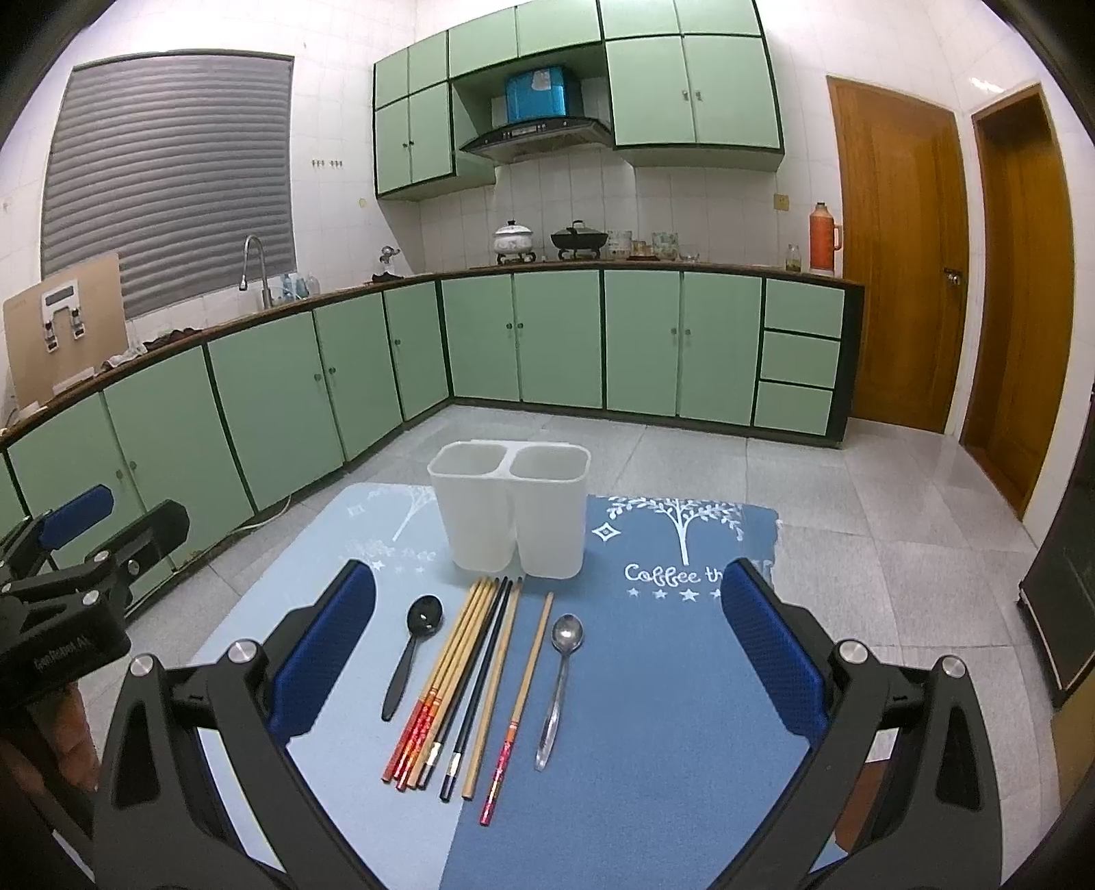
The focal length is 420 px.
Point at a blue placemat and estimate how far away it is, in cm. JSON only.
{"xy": [675, 755], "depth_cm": 23.4}
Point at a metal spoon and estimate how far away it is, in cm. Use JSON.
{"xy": [568, 632], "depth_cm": 34.8}
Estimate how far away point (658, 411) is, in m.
1.97
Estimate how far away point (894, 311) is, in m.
1.65
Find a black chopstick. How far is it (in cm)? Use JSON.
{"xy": [484, 669], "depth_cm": 31.7}
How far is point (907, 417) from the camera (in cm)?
184.2
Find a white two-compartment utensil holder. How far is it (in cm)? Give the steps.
Position in the image: (504, 496)
Edges: (437, 501), (584, 512)
Apparent span = sqrt((584 - 437)^2 + (512 - 501)^2) = 147 px
Real span ≈ 14.2 cm
Depth = focal length * real span / apparent span = 420 * 14.2 / 147 = 40.6 cm
